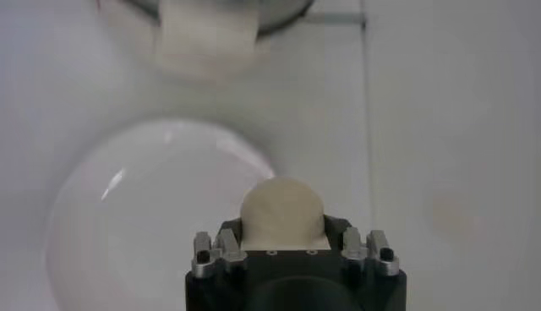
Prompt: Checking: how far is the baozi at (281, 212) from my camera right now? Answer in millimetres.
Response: 215 millimetres

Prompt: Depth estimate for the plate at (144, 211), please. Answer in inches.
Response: 14.8 inches

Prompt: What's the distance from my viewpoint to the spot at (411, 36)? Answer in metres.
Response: 0.460 metres

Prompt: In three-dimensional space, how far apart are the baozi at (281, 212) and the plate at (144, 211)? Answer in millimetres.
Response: 244 millimetres

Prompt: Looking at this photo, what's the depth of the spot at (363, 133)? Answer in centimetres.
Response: 53.2 centimetres

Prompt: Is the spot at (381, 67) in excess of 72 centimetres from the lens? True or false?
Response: false

